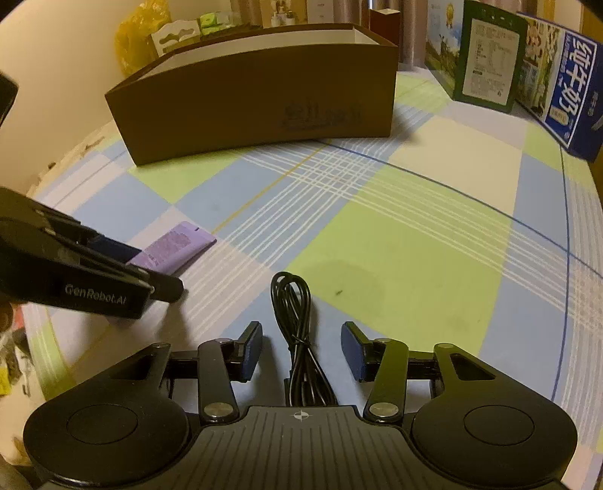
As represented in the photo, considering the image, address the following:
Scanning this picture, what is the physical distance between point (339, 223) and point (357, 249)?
0.031m

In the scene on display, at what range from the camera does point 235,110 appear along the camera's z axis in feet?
0.909

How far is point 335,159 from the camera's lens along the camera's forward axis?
0.945ft

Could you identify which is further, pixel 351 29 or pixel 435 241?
pixel 351 29

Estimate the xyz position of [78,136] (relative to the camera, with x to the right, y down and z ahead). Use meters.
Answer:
(-1.329, -0.740, 1.162)

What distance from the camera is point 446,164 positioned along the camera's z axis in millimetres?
272

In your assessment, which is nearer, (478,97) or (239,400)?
(239,400)

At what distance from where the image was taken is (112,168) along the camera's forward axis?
33.8 cm

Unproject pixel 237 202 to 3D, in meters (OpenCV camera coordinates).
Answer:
(-0.059, -0.054, 0.255)

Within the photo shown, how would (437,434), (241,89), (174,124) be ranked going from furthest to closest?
(174,124)
(241,89)
(437,434)

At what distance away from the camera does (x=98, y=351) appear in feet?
0.552

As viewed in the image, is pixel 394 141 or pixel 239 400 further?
pixel 394 141

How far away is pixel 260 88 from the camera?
25.7 centimetres

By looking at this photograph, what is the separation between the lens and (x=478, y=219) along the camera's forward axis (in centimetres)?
22.0

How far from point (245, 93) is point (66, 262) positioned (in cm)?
25.6

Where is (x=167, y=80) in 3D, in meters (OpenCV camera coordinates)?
(-0.147, -0.197, 0.236)

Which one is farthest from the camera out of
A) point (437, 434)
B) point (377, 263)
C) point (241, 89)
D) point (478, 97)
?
point (478, 97)

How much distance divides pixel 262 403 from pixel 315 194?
0.600ft

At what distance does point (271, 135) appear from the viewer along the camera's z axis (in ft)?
1.006

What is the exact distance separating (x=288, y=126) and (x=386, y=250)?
0.189 m

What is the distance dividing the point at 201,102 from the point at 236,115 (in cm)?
4.5

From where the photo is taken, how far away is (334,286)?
19.2 centimetres

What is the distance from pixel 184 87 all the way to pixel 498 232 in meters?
0.348
